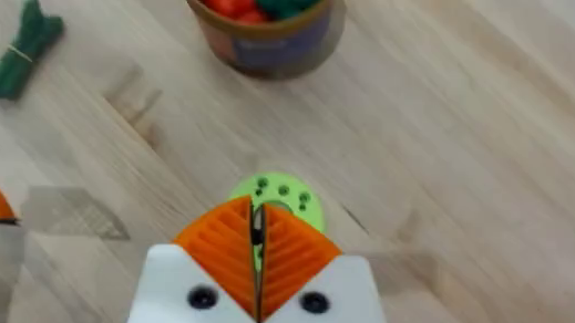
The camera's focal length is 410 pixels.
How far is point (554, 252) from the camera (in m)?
0.36
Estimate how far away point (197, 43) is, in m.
0.41
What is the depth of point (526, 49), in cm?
39.4
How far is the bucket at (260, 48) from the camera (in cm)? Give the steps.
Physical size ~ 10.6 cm
Opposite edges: (205, 35), (325, 35)
Size in the image = 325 - 205 = 120 px
Depth = focal length * physical size / size in the image = 410 * 10.6 / 120 = 36.2 cm
